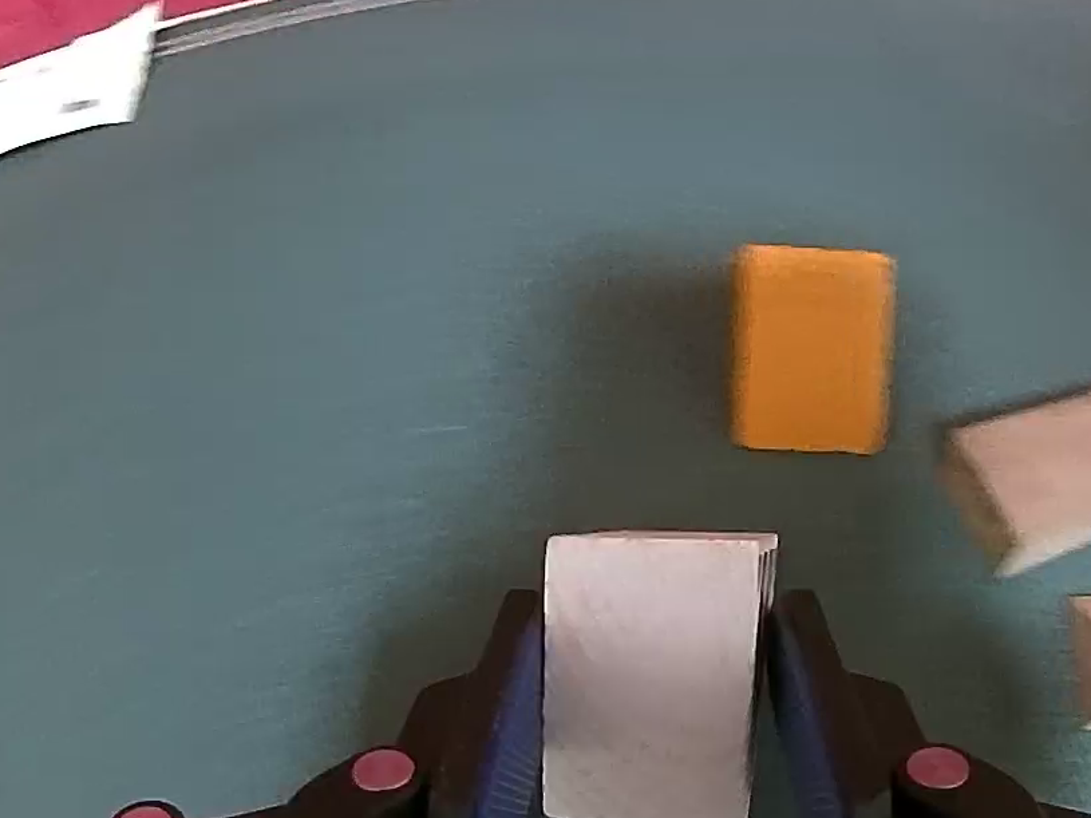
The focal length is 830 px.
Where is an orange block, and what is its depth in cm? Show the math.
Location: (811, 348)
Edge pixels: (805, 453), (814, 248)
Span in pixels = sqrt((814 - 805)^2 + (453 - 248)^2) = 205 px
Real span: about 4.2 cm
Distance = focal length * real span / span in pixels = 830 * 4.2 / 205 = 17.0 cm
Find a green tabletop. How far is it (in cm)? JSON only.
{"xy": [196, 395], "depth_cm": 17.5}
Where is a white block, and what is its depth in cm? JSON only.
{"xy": [651, 683], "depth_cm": 10.9}
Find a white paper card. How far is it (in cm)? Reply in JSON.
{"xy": [22, 107], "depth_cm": 26.8}
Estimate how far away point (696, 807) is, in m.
0.106
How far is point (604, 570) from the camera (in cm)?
11.2
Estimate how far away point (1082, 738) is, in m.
0.128
